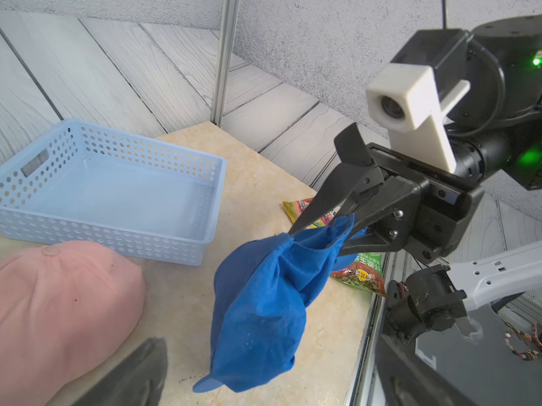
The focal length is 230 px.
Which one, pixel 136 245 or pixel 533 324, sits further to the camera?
pixel 533 324

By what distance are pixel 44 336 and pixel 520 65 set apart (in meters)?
0.46

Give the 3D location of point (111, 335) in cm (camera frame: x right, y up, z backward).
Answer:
(-20.3, -15.8, -27.5)

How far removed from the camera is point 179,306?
359mm

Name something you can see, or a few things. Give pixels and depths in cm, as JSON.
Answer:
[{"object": "light-blue basket", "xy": [90, 225], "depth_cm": 32.3}]

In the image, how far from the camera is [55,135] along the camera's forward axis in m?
0.42

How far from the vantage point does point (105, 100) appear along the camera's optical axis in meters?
0.51

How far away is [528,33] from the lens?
6.13 inches

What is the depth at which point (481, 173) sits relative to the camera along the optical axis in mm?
202

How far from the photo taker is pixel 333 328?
0.42m

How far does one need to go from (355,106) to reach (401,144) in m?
0.51

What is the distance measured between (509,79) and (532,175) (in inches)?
3.58

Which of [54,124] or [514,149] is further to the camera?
[54,124]

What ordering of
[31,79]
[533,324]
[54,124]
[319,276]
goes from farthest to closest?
[533,324] > [54,124] > [31,79] > [319,276]

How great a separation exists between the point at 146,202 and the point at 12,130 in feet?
0.79

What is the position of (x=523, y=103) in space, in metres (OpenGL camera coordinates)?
(0.189, 0.070, -0.180)

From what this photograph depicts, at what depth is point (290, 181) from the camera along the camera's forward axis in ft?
2.34

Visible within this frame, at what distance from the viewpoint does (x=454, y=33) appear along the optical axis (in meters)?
0.13
